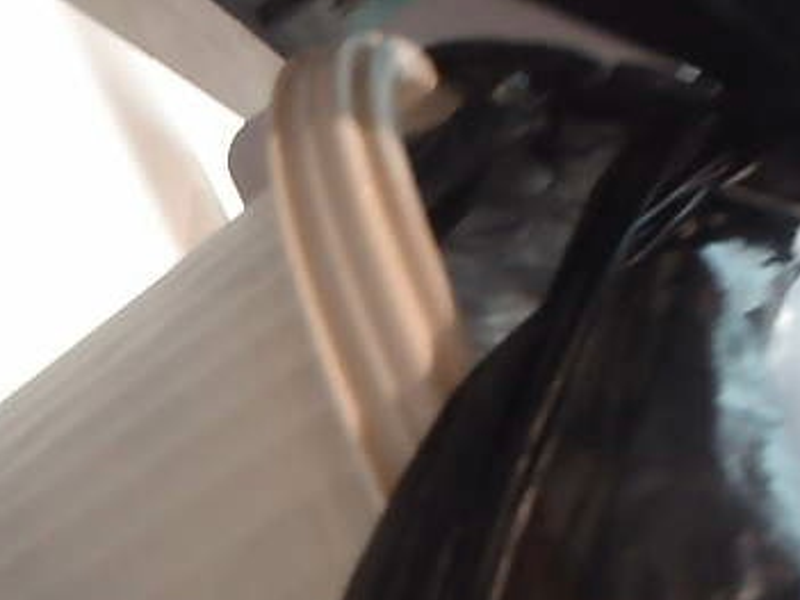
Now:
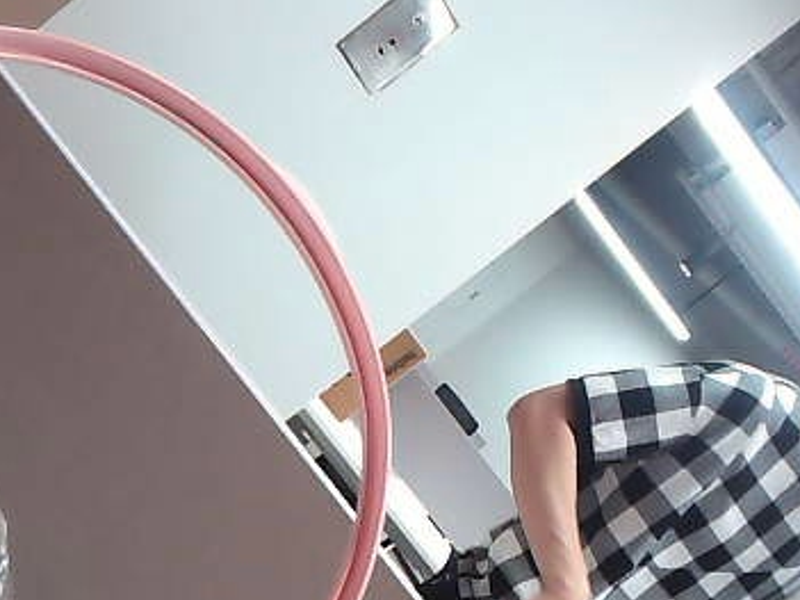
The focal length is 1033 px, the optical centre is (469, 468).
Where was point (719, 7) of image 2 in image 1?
out of view
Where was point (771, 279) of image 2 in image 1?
out of view
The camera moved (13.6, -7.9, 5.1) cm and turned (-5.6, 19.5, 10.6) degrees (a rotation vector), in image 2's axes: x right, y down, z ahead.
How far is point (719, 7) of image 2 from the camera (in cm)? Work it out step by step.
Match in image 1: out of view, so can't triangulate
Depth by eye ≈ 216.4 cm
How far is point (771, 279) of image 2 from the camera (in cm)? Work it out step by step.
Match in image 1: out of view, so can't triangulate
Depth by eye ≈ 526.7 cm
